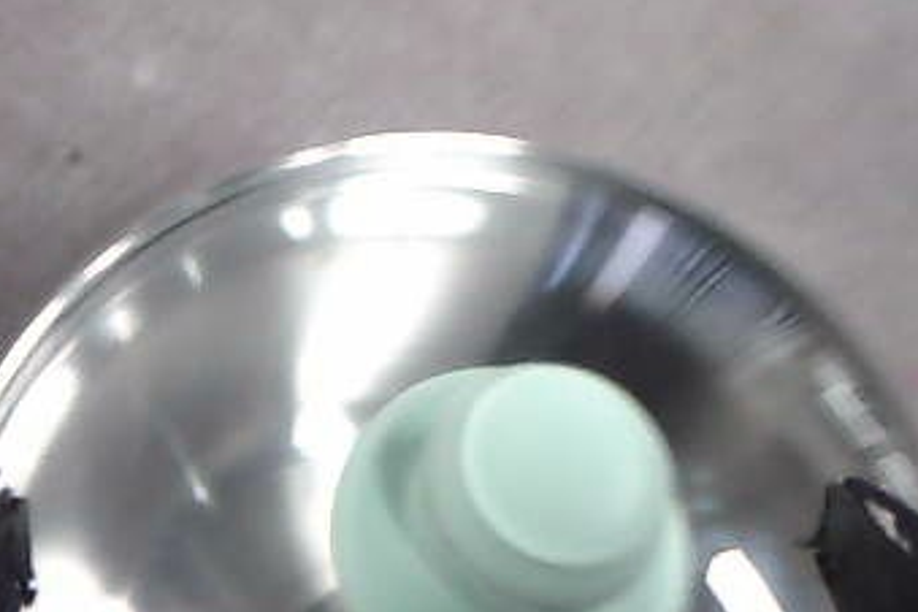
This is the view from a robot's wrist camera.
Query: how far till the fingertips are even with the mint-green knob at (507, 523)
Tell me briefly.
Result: About 2.0 cm along the axis.
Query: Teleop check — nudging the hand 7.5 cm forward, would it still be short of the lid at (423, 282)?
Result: yes
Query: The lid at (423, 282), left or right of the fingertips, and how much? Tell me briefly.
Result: 0.2 cm left to line up with the lid at (423, 282).
